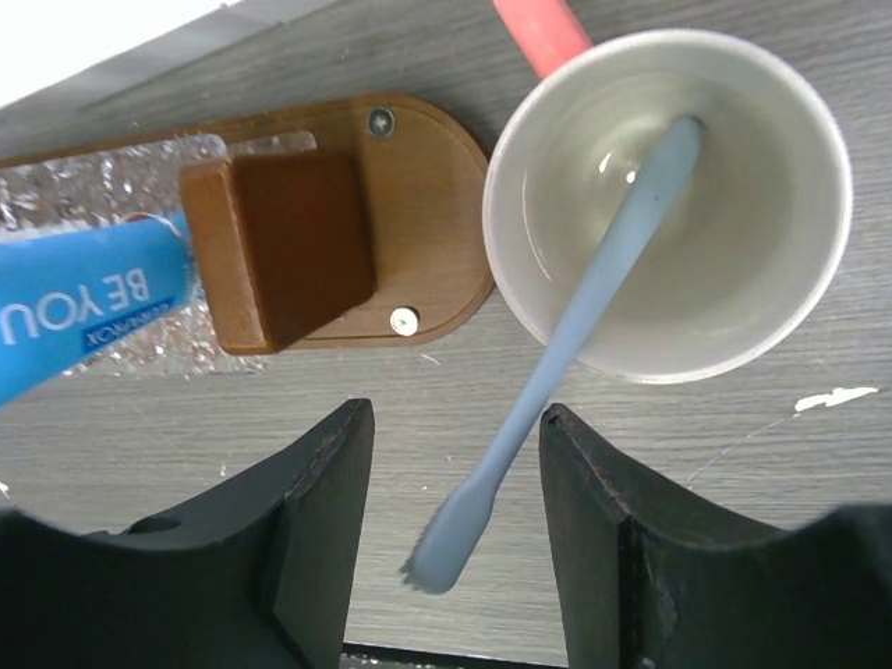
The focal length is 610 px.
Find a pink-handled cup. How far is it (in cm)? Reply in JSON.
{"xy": [765, 279], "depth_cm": 15.3}
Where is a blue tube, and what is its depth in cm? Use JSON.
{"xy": [20, 318], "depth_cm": 14.4}
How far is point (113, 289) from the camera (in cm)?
16.5
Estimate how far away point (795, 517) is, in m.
0.257
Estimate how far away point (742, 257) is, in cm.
17.3
